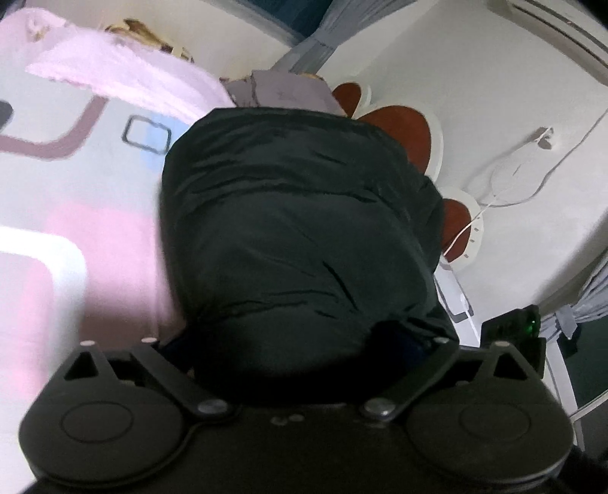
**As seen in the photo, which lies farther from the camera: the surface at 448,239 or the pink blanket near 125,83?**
The surface at 448,239

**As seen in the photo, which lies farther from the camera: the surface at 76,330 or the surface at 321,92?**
The surface at 321,92

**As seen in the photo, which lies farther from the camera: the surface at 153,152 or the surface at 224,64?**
The surface at 224,64

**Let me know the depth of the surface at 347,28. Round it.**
116 cm

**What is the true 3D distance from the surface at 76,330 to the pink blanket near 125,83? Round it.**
41 cm

